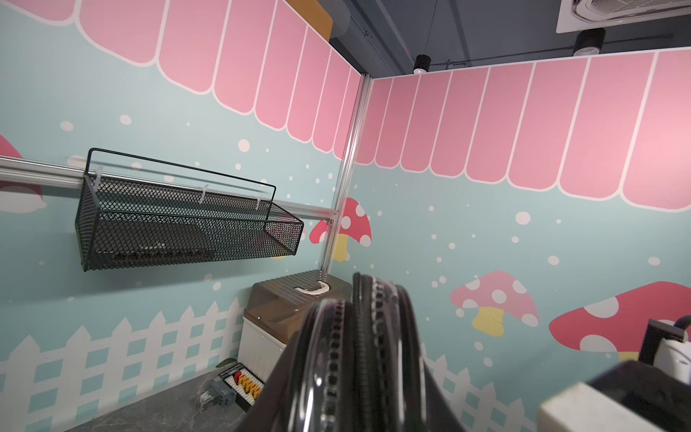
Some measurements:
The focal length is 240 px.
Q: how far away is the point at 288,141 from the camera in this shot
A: Looks like 73.3 cm.
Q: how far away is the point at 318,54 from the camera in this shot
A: Its depth is about 76.1 cm.
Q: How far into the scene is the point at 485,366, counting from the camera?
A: I'd estimate 62.2 cm.
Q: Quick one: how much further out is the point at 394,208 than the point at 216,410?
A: It's 29.2 cm deeper.
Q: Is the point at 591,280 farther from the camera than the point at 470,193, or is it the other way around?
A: I'd go with the point at 470,193.
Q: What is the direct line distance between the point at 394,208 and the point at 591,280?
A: 49.6 cm
